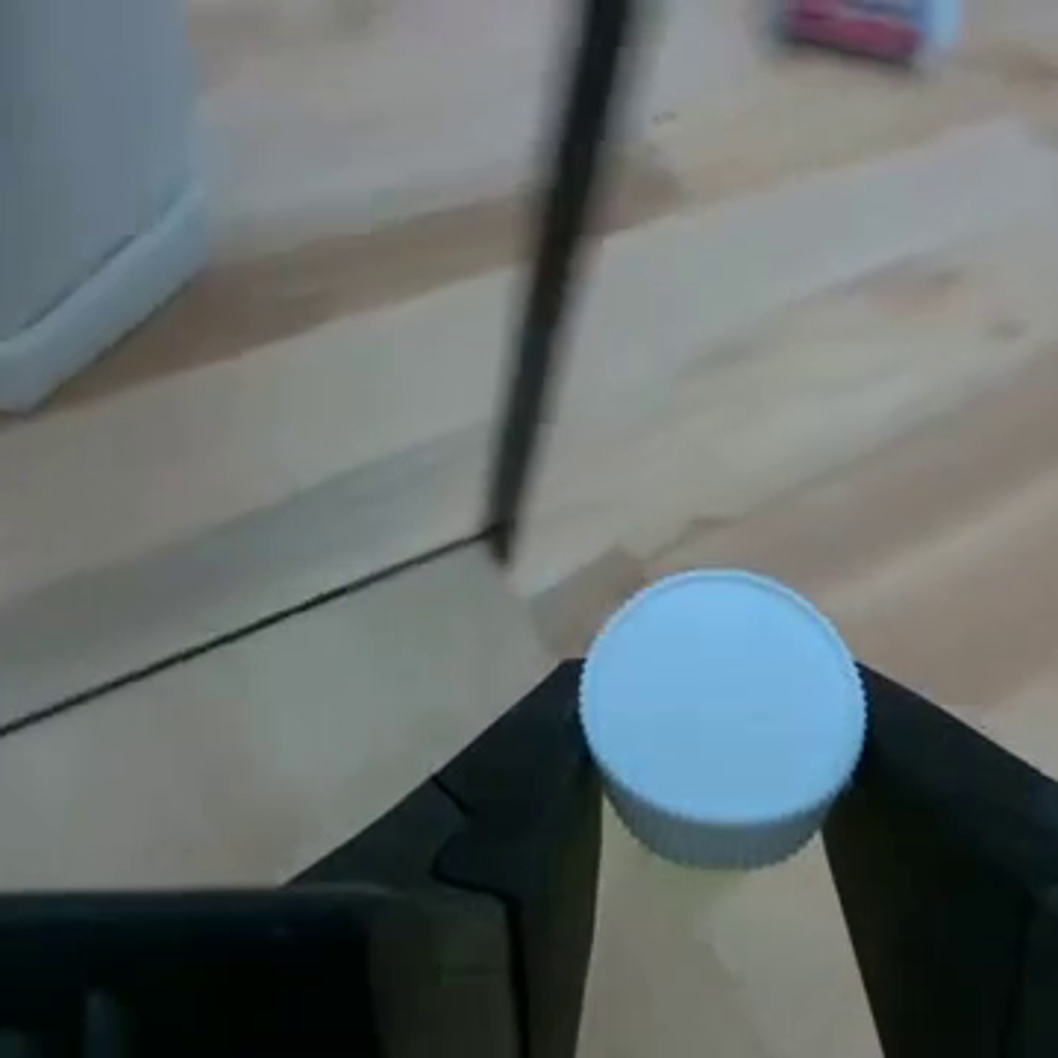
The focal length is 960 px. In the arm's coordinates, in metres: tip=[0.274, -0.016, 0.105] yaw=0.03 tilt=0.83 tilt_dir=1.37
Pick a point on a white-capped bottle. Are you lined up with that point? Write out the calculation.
White-capped bottle: at (721, 715)
Going straight down, the gripper lands at: (703, 703)
Error right in the picture ≈ -0.007 m
Error up in the picture ≈ -0.008 m
Picture right, in the arm's axes = (cos(yaw), sin(yaw)) = (cos(0.03), sin(0.03)) = (1.000, 0.030)
Picture up, in the arm's axes = (-sin(yaw), cos(yaw)) = (-0.030, 1.000)
Move = error right * picture right + error up * picture up = -0.007 * (1.000, 0.030) + (-0.008) * (-0.030, 1.000) = (-0.007, -0.008) m
Target = tip + move = (0.274, -0.016) + (-0.007, -0.008) = (0.267, -0.024) m
Length of the move = sqrt((-0.007)^2 + (-0.008)^2) = 0.011 m
Lined up (within 0.02 m)? 0.011 < 0.02, so yes
